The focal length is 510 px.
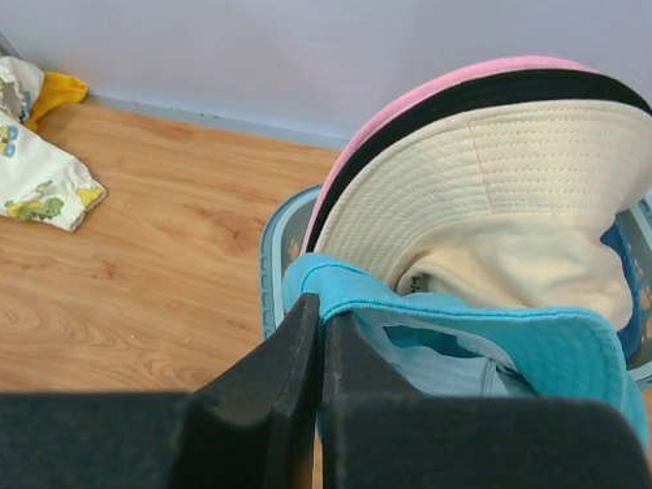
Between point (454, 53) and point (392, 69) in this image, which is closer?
point (454, 53)

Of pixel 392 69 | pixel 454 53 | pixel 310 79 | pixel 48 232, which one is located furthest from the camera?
pixel 48 232

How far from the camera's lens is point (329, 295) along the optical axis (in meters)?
0.130

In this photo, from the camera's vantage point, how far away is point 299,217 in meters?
0.419

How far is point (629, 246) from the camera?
14.81 inches

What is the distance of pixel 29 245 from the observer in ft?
2.170

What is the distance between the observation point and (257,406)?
72 mm

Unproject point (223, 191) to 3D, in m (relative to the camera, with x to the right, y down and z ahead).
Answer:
(-0.132, -0.068, 0.661)

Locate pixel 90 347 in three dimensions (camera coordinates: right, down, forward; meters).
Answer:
(-0.263, 0.116, 0.574)

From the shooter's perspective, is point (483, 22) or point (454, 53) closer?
point (483, 22)

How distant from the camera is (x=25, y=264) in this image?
0.646m

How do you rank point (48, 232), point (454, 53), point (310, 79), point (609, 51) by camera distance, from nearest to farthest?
point (609, 51), point (454, 53), point (310, 79), point (48, 232)

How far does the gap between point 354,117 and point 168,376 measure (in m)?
0.381

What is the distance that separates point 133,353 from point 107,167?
0.937ft

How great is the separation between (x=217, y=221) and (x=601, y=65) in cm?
45.5

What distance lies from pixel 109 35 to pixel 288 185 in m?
0.315

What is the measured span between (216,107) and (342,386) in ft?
2.314

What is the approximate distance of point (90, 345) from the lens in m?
0.576

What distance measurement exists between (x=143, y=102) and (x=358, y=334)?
0.764m

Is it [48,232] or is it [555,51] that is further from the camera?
[48,232]

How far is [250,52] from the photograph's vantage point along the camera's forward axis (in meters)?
0.616

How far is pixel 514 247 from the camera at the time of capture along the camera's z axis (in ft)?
0.791

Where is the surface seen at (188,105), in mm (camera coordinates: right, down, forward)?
(-203, -204, 752)
